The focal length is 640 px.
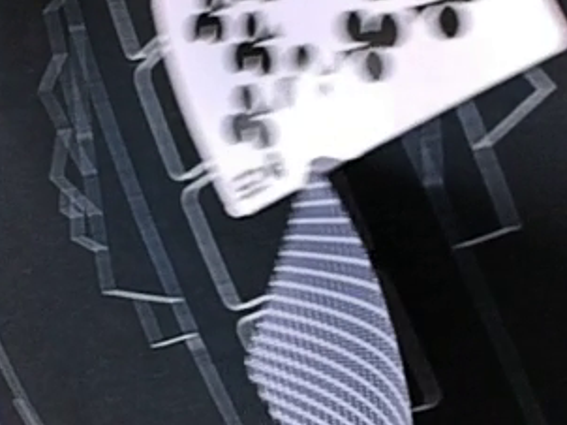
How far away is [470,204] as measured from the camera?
11.4 cm

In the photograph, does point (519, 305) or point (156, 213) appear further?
point (156, 213)

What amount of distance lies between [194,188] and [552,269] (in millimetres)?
91

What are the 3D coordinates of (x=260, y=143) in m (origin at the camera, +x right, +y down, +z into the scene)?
(-0.005, -0.015, 0.141)

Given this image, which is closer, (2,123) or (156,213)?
(156,213)

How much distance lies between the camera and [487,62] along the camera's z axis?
0.346 feet

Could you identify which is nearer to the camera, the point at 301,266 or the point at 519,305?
the point at 519,305

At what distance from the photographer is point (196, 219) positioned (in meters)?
0.163

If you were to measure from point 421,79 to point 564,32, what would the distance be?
0.028 metres

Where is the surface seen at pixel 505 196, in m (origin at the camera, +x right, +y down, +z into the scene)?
(0.040, -0.003, 0.109)

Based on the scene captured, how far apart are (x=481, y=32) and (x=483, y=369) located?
0.065m

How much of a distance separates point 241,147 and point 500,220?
0.202 ft

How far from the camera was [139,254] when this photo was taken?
0.182 meters

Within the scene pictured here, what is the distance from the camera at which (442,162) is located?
11.6 centimetres

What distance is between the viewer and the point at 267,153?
0.460 feet

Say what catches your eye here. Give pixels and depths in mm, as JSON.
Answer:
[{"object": "card", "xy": [331, 388], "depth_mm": 123}]

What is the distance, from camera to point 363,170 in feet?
0.418

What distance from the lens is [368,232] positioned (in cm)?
13.0
